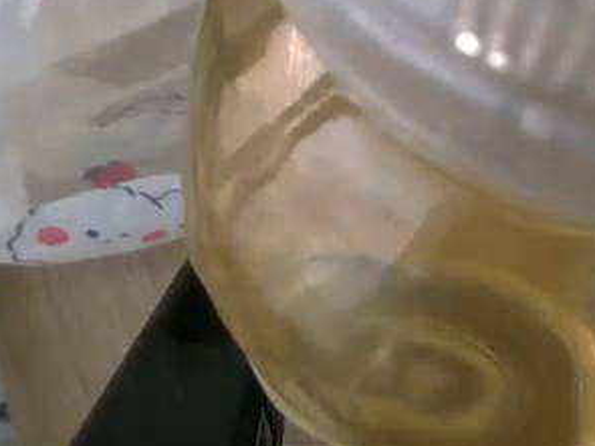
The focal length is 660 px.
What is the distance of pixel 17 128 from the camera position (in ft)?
1.345

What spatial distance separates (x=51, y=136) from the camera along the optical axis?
428mm

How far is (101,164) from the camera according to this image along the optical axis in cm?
43.4

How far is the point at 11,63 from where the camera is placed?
39.9 centimetres

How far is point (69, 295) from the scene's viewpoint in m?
0.379

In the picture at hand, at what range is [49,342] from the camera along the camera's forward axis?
367 mm
